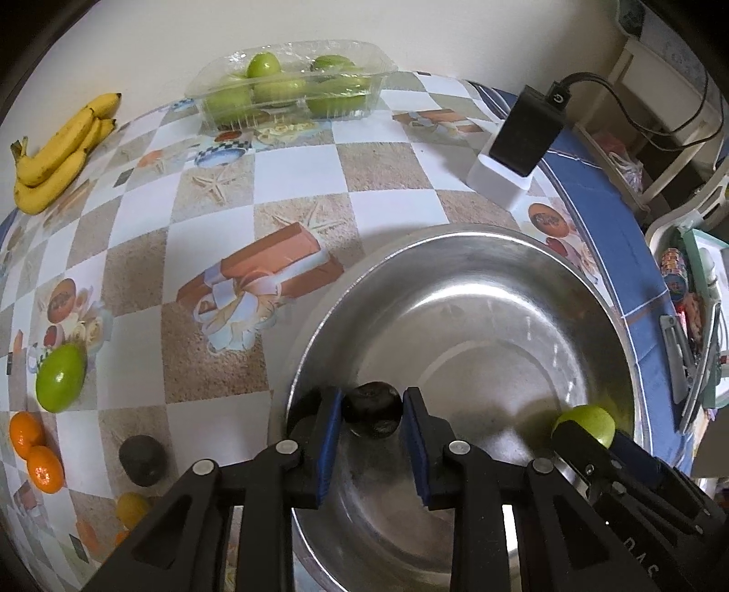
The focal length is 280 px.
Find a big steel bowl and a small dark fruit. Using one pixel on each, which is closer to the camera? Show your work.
Big steel bowl: at (478, 256), depth ≈ 14.9 cm
Small dark fruit: at (372, 410), depth ≈ 11.6 cm
Compare the depths: 11.6 < 14.9
Closer: small dark fruit
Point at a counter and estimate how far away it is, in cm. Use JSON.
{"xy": [391, 173], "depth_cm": 19.0}
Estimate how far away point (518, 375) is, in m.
0.15
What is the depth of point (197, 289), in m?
0.14
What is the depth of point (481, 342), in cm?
15.4
